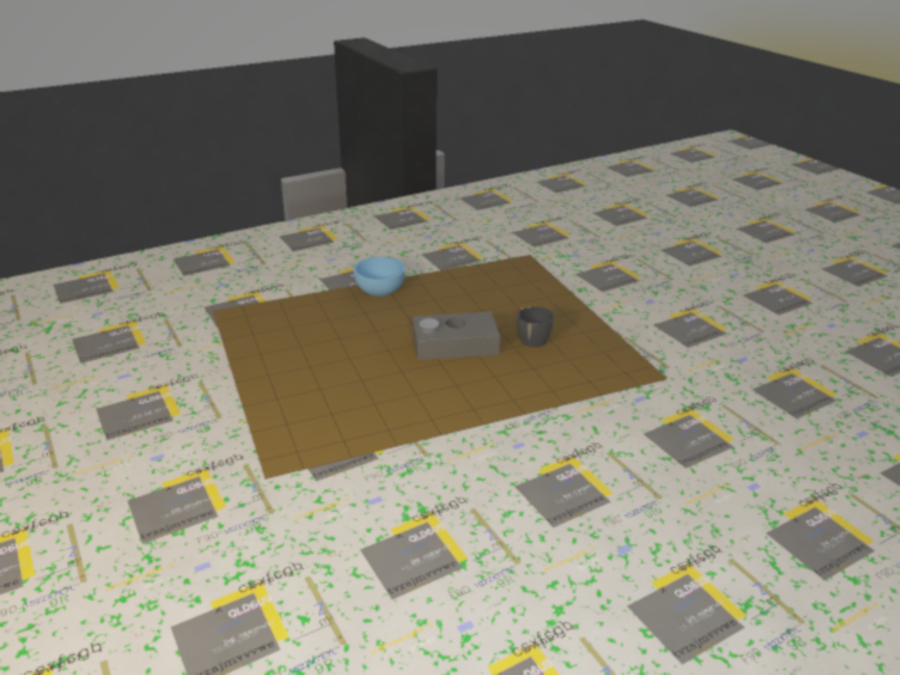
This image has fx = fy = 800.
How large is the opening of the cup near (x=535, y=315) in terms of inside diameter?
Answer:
4.8 centimeters.
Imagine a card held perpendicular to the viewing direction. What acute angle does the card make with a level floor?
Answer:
58°.
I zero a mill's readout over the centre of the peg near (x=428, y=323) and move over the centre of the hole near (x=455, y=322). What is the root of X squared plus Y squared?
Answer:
4.0 centimeters.
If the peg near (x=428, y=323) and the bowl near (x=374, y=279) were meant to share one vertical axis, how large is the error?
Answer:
18.8 centimeters.
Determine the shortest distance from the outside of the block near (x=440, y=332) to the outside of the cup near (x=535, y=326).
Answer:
3.0 centimeters.
